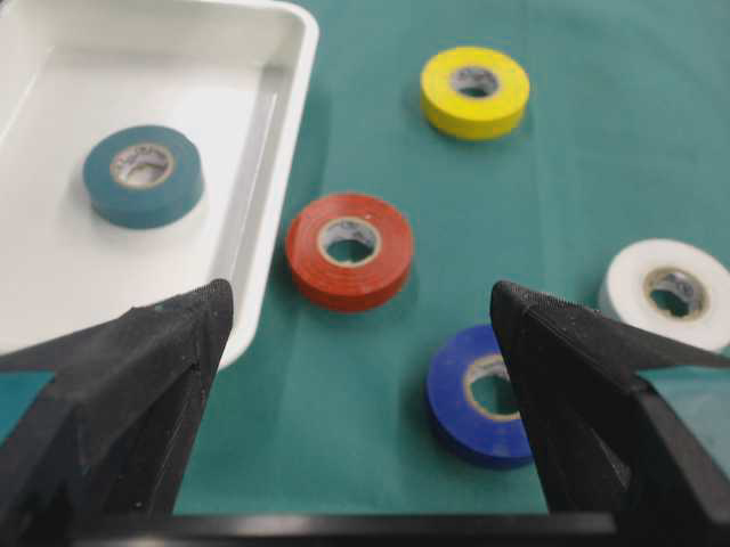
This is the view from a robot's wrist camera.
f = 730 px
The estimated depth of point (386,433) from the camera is 0.374m.
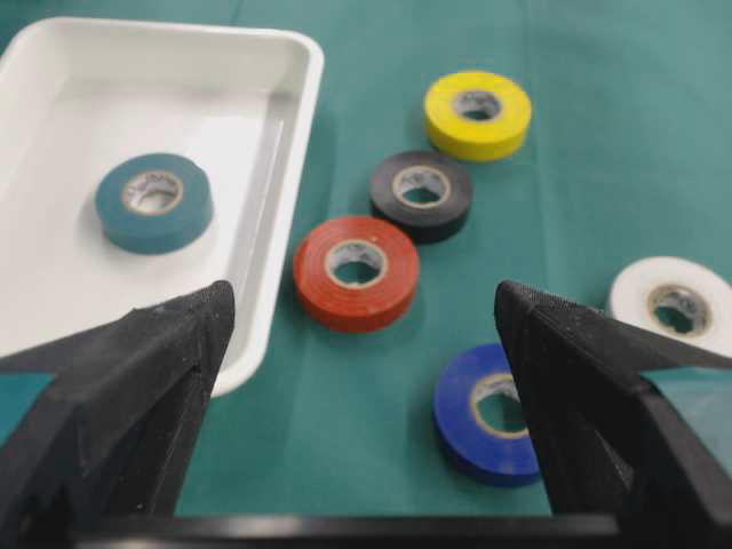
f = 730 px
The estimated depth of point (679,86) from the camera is 0.560m.
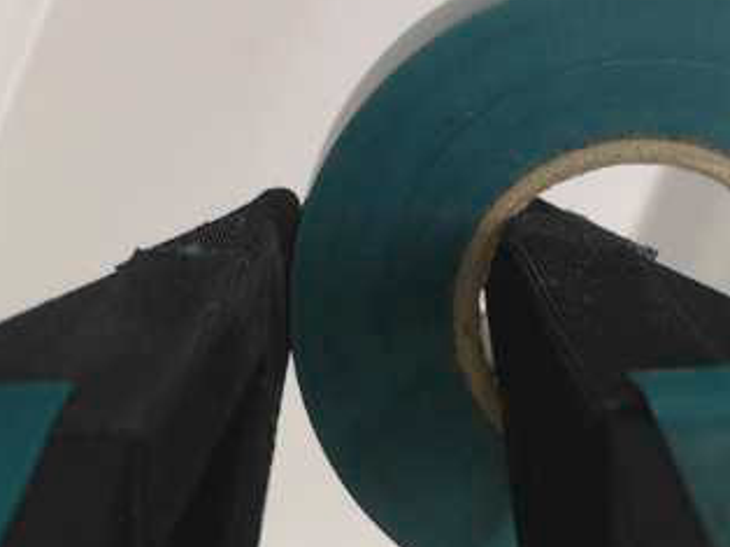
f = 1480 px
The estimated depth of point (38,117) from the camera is 0.377m.
